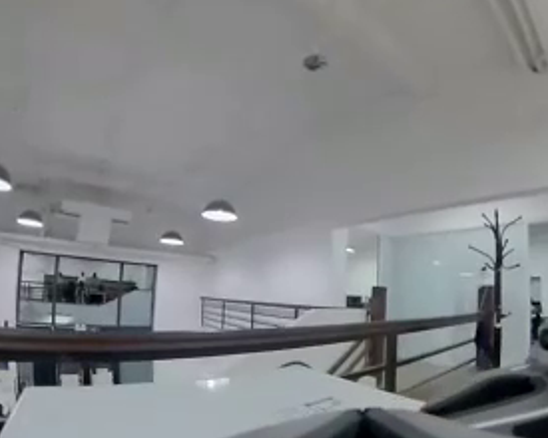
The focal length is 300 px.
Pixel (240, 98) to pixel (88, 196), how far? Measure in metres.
4.666 m.
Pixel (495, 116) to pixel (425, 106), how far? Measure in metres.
0.909 m.
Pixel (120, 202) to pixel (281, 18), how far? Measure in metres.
5.751 m.
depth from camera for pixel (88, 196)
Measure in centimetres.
671.5 cm.
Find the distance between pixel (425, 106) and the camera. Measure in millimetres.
3302 mm.
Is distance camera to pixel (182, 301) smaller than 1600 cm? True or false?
True.
